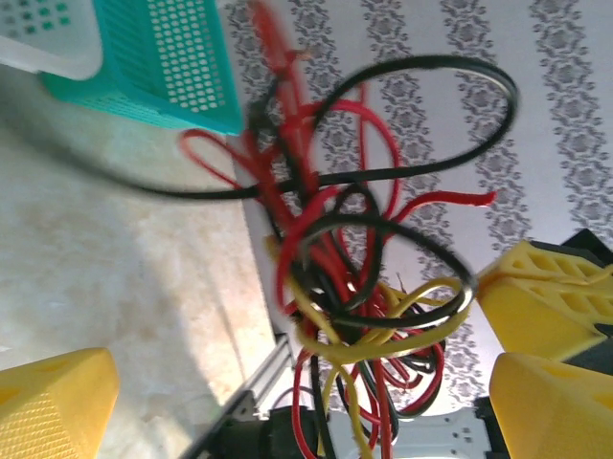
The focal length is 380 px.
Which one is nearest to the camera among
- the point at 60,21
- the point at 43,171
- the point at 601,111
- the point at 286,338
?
the point at 60,21

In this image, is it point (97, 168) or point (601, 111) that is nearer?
point (97, 168)

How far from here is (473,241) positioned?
27.57 inches

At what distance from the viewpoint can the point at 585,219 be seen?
64.6 centimetres

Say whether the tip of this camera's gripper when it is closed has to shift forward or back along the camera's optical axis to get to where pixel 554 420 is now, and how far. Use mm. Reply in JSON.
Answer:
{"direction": "back", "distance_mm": 21}

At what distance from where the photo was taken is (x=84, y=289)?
357 millimetres

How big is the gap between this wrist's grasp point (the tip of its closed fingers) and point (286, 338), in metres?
0.749

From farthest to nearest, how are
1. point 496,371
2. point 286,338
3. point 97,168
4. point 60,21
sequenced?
point 286,338 → point 97,168 → point 60,21 → point 496,371

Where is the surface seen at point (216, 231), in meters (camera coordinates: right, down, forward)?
(-0.138, -0.001, 0.625)

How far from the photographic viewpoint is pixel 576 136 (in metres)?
0.636

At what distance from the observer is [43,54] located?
240 mm

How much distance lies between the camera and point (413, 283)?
73.8 cm

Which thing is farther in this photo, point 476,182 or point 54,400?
point 476,182

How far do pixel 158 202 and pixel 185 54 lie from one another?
220 mm

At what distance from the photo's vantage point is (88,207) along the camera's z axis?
1.254ft

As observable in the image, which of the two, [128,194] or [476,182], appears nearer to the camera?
[128,194]

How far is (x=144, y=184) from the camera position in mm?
474

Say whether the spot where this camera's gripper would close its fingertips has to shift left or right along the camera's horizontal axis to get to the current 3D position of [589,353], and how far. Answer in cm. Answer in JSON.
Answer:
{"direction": "right", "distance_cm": 10.4}

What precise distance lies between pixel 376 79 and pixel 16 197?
2.020 ft

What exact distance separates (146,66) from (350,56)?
388mm

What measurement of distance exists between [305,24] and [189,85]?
332 millimetres

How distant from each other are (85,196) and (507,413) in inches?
15.93

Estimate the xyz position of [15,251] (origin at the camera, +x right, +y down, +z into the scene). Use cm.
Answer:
(-23.1, 1.5, 30.3)

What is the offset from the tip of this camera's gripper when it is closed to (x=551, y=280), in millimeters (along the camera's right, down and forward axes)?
(103, -14, 60)

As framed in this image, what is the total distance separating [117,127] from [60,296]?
0.215 meters

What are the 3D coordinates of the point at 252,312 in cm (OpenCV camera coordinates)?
(-8.7, 14.5, 68.6)

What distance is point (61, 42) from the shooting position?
280 millimetres
